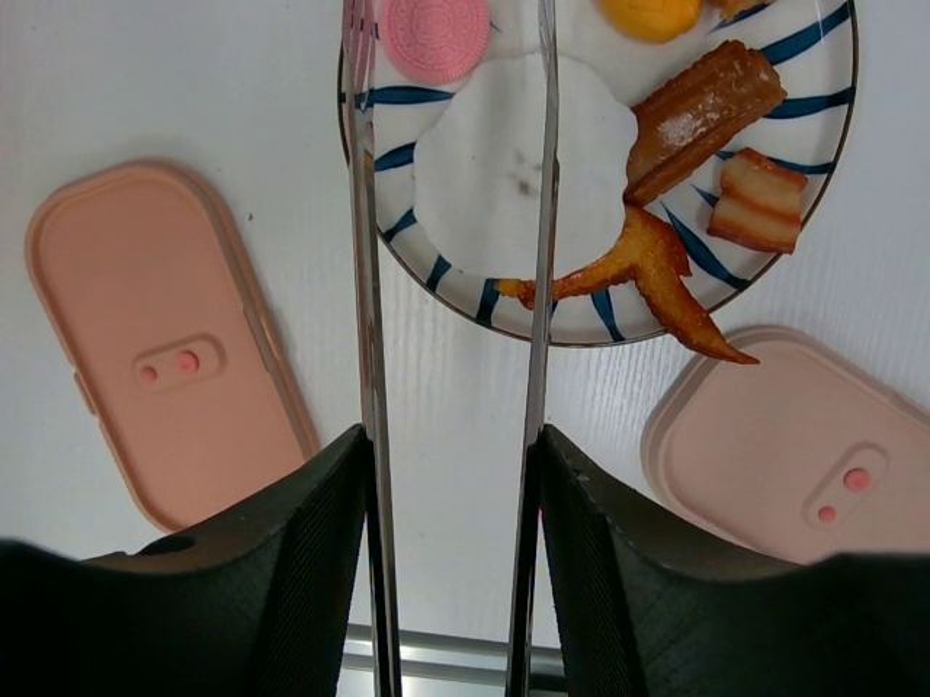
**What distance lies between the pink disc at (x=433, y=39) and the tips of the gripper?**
approx 16.7 cm

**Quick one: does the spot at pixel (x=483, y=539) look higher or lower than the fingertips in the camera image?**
The spot at pixel (x=483, y=539) is lower in the camera image.

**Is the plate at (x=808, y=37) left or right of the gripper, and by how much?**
My estimate is 13.9 cm to the right.

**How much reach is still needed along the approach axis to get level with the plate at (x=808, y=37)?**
Estimated 15.6 cm.

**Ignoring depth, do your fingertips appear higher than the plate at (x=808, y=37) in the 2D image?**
No.

